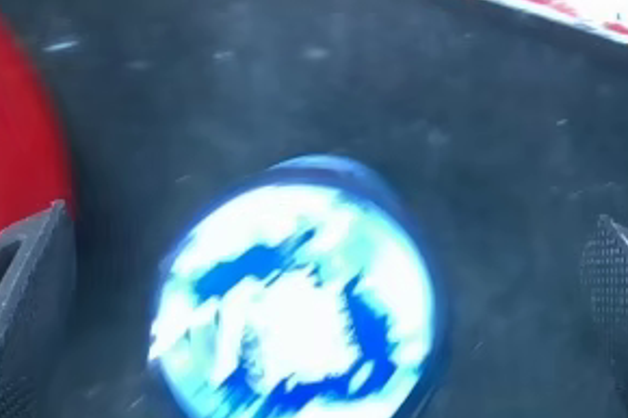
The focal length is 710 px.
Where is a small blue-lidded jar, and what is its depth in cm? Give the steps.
Position in the image: (291, 334)
Edges: (175, 402), (412, 242)
Size in the image = sqrt((412 - 175)^2 + (402 - 242)^2) = 286 px
Real size: about 4.2 cm
Distance = focal length * real size / size in the image = 710 * 4.2 / 286 = 10.4 cm
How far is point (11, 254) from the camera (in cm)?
10.9
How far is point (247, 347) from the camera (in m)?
0.10
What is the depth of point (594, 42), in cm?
16.3
